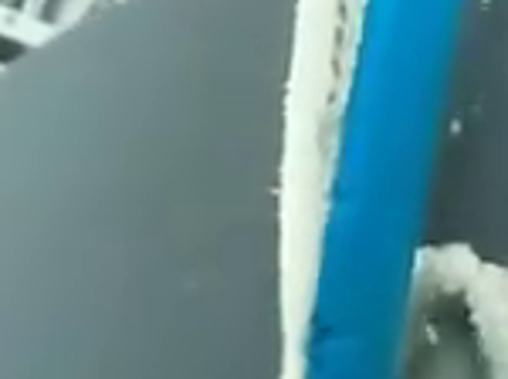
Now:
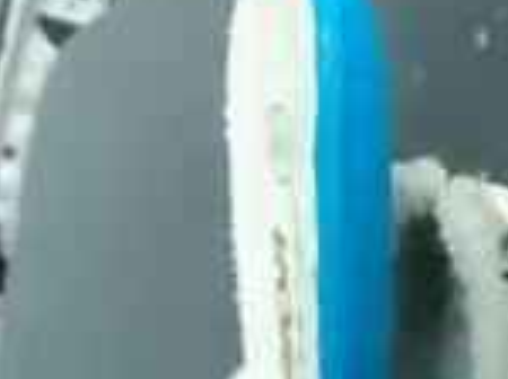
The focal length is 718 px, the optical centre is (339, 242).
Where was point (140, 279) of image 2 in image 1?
[83, 322]
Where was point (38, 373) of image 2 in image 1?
out of view
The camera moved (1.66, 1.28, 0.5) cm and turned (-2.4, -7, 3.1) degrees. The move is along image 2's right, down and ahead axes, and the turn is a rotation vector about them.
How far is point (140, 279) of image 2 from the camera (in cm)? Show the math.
In image 1: (83, 322)
Lens distortion: too large to triangulate
Estimated depth ≈ 35.6 cm
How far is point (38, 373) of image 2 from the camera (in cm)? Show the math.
In image 1: out of view, so can't triangulate
Estimated depth ≈ 49.1 cm
